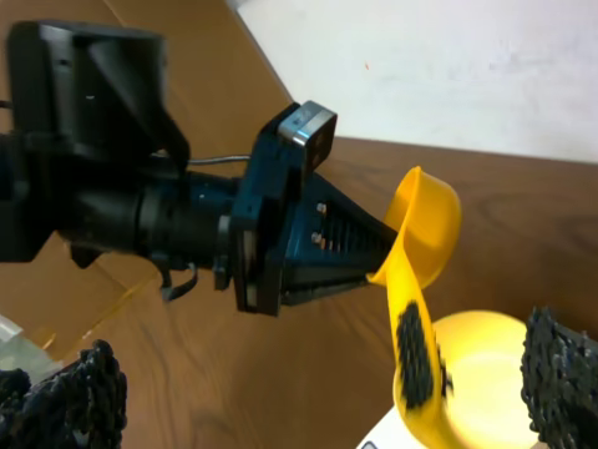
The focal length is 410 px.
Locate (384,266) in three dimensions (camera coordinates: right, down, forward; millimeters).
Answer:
(42, 20, 198)

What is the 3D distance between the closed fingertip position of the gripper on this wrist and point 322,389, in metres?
0.400

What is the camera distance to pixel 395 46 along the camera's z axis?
0.610m

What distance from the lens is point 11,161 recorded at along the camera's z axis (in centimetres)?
20.3

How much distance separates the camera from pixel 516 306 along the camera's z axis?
40.5 cm

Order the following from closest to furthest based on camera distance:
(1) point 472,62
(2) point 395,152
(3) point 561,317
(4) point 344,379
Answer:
(3) point 561,317 < (4) point 344,379 < (1) point 472,62 < (2) point 395,152

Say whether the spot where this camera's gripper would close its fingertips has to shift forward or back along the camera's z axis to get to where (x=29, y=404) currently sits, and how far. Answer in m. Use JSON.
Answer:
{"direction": "back", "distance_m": 0.024}

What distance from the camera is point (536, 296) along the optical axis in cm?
40.1

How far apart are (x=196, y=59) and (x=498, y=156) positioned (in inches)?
26.17

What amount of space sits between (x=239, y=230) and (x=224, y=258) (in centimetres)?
3.4

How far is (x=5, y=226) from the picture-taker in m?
0.199

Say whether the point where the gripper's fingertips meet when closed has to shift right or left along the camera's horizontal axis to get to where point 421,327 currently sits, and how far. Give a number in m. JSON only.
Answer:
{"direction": "right", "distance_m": 0.042}

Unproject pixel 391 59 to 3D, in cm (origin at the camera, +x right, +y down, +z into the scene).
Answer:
(14.8, -26.3, 63.7)

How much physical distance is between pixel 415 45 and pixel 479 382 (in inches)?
18.18

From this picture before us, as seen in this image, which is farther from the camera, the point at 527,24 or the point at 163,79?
the point at 527,24

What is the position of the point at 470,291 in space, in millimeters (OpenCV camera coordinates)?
(193, 75, 450)

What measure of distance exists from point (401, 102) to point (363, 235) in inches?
20.65

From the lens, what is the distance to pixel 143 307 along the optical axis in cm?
86.4

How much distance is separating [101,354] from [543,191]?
1.770 feet

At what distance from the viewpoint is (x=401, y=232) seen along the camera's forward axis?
0.615ft

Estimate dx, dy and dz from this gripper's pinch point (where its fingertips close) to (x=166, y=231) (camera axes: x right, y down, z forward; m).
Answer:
(-0.072, -0.031, 0.122)

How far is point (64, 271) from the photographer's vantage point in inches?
34.92

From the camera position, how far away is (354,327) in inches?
19.86

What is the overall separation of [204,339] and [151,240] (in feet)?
1.569

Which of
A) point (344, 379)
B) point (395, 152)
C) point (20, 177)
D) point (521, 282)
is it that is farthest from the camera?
point (395, 152)

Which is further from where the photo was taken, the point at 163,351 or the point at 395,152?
the point at 395,152

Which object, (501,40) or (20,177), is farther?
(501,40)
